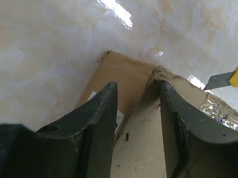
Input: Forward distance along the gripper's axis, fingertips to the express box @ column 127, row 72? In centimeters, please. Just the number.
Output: 2.1
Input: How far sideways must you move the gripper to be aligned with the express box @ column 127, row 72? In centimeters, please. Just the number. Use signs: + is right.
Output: -0.8
